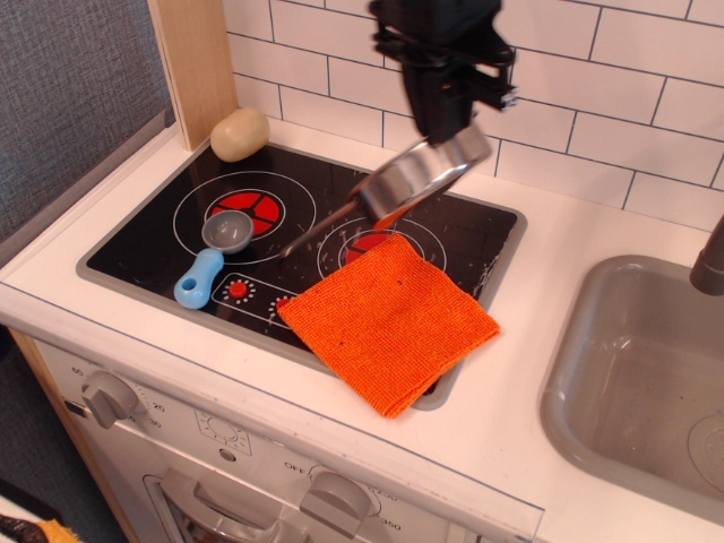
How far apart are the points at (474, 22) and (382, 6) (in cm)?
5.7
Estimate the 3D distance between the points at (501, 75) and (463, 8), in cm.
4.0
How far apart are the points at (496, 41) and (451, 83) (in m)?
0.031
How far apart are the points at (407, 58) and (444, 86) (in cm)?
2.9
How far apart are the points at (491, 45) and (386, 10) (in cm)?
7.2
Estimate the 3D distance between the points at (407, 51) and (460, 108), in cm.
4.3
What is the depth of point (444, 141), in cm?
38.9
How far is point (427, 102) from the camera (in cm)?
38.6
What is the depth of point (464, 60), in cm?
35.0
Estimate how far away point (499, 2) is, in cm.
35.2
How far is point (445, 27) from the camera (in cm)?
33.7
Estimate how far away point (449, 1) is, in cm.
33.0
